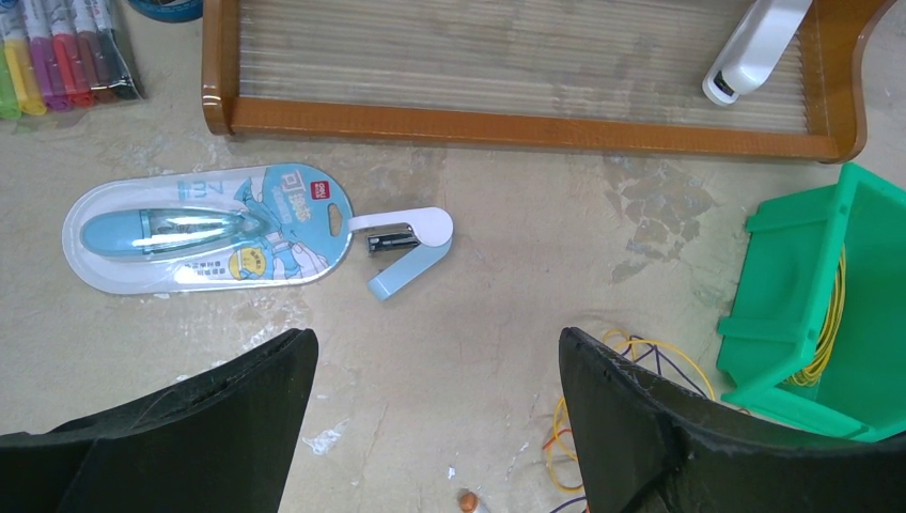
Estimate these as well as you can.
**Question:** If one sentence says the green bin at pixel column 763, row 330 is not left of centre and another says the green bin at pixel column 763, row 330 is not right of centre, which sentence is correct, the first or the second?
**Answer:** the first

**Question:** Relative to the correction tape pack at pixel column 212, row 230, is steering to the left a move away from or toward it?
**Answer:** toward

